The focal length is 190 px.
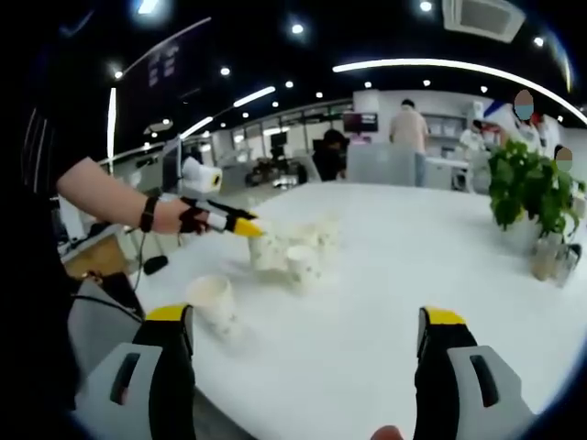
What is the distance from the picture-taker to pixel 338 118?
5028mm

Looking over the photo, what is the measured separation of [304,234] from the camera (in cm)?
41.1

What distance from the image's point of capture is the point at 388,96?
3.930 m

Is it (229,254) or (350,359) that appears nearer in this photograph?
(350,359)

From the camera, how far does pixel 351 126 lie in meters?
2.736

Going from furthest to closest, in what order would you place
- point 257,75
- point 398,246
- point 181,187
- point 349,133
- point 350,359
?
point 257,75
point 349,133
point 398,246
point 181,187
point 350,359

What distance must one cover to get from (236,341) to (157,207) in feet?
0.906

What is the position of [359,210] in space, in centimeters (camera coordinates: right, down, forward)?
(21.7, -5.1, 73.8)

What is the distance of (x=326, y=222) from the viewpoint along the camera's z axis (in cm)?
46.1

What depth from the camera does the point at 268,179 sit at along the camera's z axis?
5.492m

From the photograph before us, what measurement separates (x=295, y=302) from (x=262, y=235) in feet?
0.443

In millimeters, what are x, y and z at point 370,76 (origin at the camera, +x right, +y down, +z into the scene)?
(1633, -3602, 3565)

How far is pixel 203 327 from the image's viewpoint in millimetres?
278

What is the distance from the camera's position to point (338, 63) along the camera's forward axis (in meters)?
2.979

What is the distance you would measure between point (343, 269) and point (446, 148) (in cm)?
491.2

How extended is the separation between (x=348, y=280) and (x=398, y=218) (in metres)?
0.368

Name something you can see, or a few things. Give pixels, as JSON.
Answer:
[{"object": "plant", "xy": [532, 188]}]

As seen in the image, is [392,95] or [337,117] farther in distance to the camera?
[337,117]
